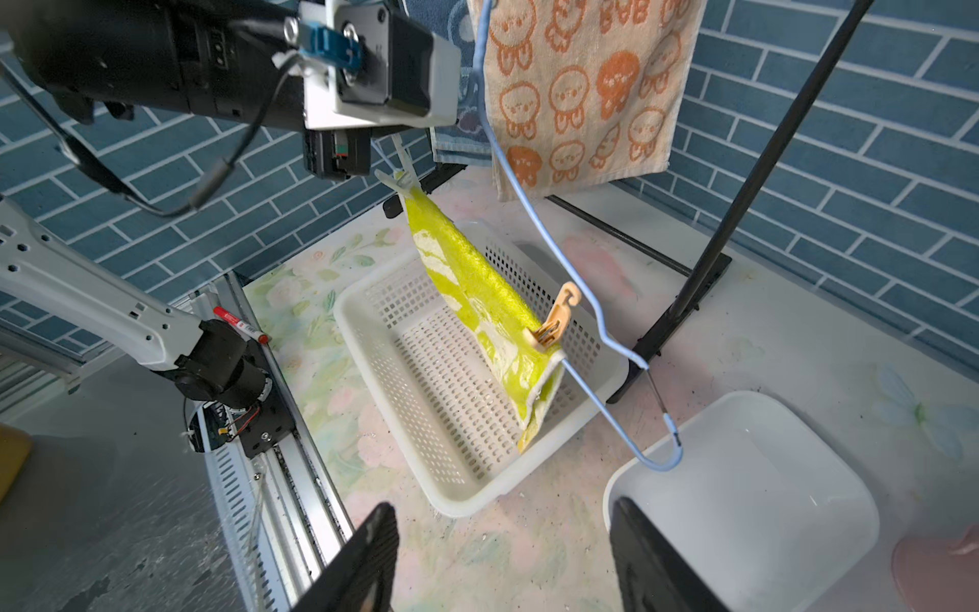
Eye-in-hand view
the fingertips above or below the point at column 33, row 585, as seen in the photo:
above
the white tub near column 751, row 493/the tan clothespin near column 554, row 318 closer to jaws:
the tan clothespin
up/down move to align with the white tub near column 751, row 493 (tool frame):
down by 0.260 m
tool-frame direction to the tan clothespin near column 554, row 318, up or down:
down
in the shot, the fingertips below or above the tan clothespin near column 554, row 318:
below
